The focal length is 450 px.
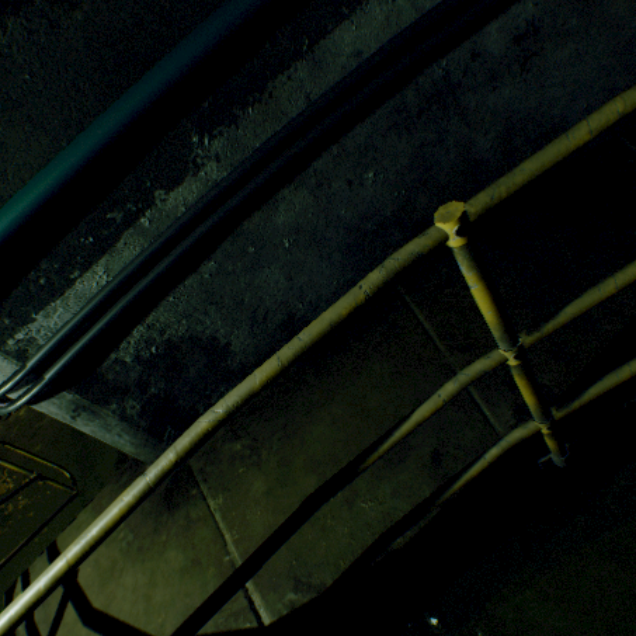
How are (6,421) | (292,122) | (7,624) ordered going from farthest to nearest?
(6,421) → (292,122) → (7,624)

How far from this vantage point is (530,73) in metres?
2.30

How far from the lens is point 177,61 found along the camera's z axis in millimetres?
1730

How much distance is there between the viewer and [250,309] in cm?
258

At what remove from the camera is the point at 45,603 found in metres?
2.74

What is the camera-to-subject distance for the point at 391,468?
6.80 ft

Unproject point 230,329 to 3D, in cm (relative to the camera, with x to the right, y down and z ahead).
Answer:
(-50, 7, 258)

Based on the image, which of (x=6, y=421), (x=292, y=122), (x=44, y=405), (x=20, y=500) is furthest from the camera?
(x=6, y=421)

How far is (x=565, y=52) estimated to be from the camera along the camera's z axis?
2252 millimetres

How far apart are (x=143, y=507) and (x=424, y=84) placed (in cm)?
290

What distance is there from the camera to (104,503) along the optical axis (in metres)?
3.02

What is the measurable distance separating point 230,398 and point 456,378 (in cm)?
68

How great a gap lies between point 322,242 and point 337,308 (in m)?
1.60

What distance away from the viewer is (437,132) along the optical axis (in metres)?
2.40

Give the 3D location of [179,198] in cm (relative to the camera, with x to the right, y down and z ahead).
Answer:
(-66, -56, 211)

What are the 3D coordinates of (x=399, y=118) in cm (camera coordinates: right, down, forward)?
(41, -100, 230)

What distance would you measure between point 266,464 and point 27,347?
1.34m

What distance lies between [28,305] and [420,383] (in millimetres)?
1883

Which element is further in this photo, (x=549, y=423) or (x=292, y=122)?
(x=292, y=122)

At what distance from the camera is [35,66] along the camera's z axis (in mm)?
1634

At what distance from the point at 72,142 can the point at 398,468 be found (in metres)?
1.93

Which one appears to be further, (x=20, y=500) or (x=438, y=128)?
(x=20, y=500)
